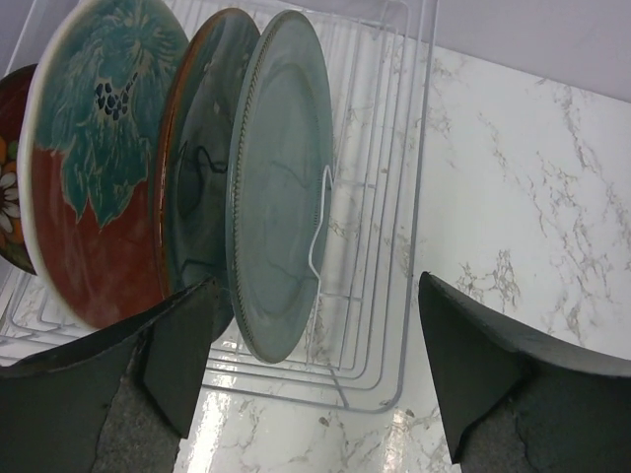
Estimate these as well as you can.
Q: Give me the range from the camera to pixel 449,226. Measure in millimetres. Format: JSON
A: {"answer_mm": 397}
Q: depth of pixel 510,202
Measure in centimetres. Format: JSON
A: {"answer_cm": 40.9}
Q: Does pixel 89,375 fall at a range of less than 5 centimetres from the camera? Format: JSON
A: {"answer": false}
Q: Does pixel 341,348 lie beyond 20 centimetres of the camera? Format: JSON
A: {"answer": true}
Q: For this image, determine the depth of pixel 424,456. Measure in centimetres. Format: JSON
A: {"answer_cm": 34.5}
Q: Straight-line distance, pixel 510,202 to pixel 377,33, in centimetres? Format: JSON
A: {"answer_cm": 24.3}
